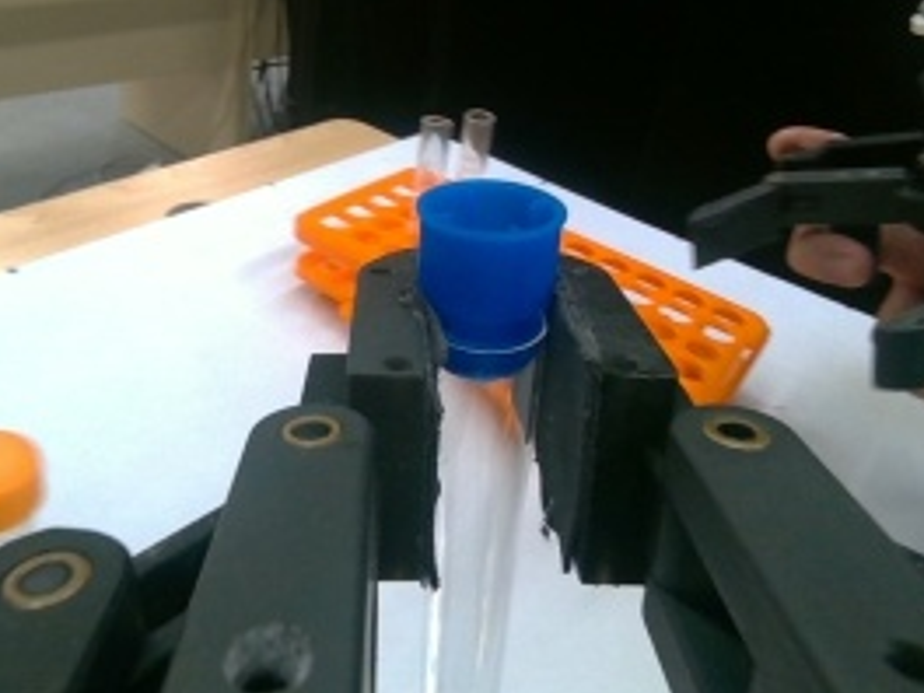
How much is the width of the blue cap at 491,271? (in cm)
Best guess: 1.8 cm.
